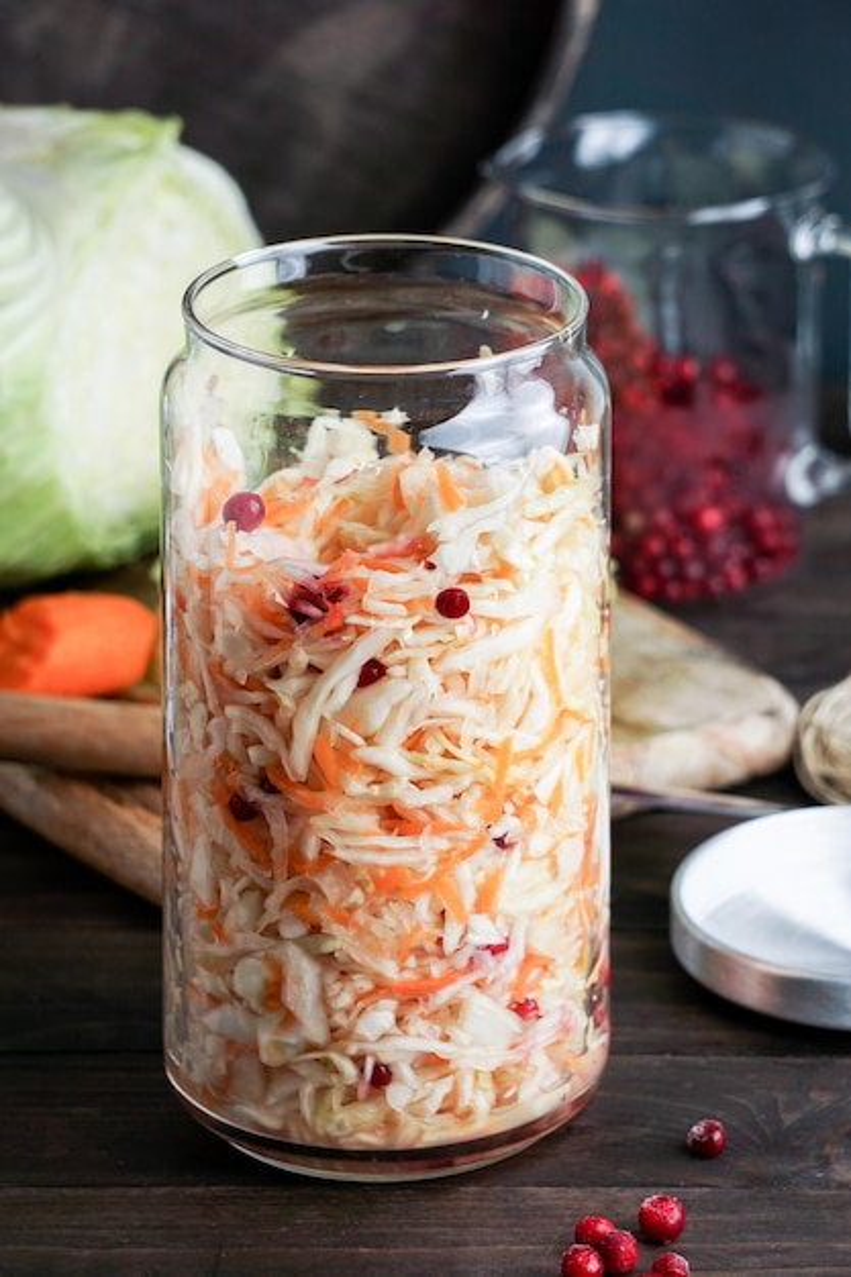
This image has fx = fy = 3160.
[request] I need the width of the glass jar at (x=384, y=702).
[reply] 92 millimetres
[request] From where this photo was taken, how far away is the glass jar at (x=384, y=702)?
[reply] 652 millimetres
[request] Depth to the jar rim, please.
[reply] 710 millimetres
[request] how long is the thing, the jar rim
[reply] 88 millimetres
